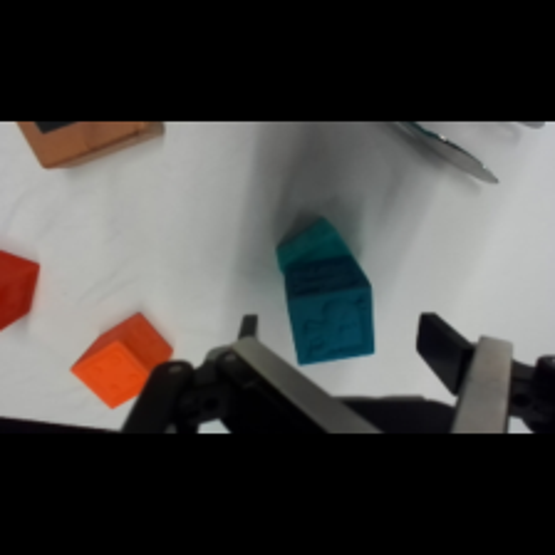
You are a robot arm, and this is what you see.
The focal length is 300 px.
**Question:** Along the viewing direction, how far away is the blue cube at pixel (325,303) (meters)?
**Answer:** It's roughly 0.192 meters from the lens.

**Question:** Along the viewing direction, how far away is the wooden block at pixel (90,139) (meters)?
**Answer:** It's roughly 0.215 meters from the lens.

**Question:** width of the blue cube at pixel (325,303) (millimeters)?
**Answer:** It's about 51 millimeters across.

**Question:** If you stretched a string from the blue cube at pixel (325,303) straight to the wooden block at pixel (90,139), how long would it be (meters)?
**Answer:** About 0.203 meters apart.

